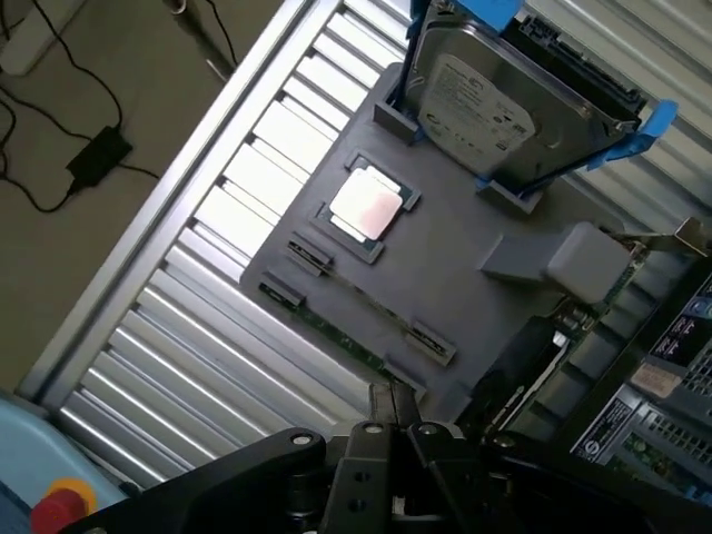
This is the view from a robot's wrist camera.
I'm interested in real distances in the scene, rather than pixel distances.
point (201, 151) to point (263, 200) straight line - 0.061 metres.
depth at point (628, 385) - 0.315 metres.
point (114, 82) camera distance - 1.177 metres.
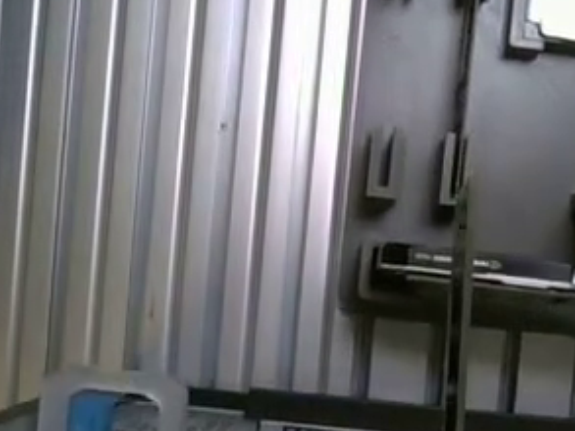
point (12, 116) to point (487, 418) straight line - 0.289 metres.
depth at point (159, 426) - 0.268 metres.
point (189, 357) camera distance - 0.405 metres.
